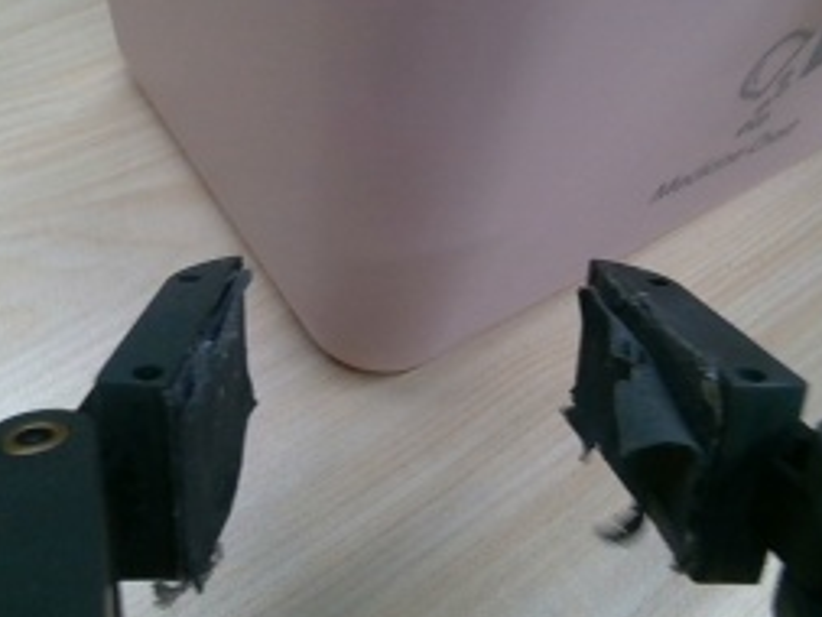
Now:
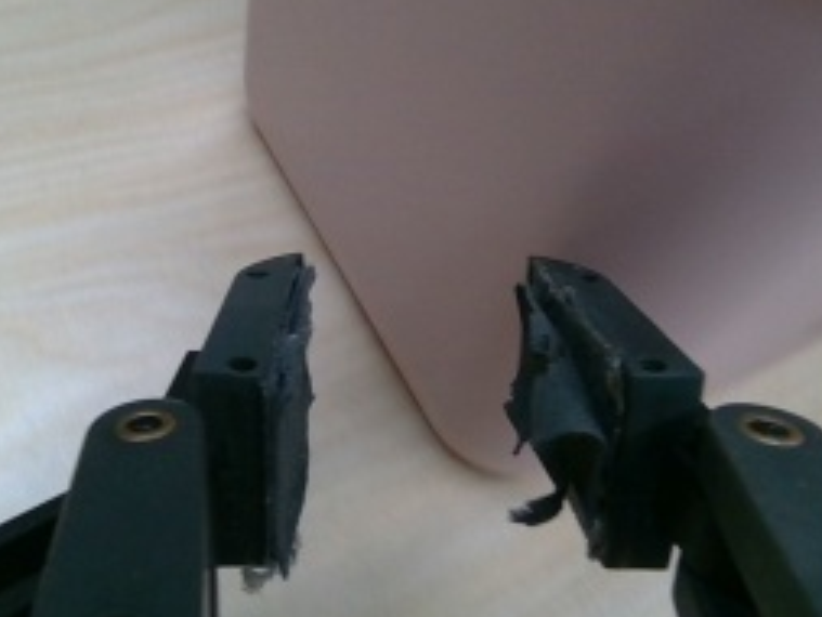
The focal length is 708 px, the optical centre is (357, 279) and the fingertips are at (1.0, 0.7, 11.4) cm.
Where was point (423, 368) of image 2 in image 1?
[312, 301]
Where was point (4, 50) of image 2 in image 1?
out of view
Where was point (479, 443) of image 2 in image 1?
[373, 352]
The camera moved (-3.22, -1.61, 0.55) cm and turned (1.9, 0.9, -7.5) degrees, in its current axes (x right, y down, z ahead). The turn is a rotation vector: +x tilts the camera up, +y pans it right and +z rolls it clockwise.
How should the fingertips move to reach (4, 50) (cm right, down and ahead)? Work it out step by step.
In image 1: out of view, so can't triangulate
Depth by eye ≈ 21.6 cm
Right of the camera ≈ -10.9 cm
Down from the camera ≈ -7.1 cm
From the fingertips = (right, down, depth) − fingertips = (-10.9, -7.1, 21.6) − (1.0, 0.7, 11.4) = (-11.9, -7.8, 10.2) cm
Would the fingertips close on that exact spot? no
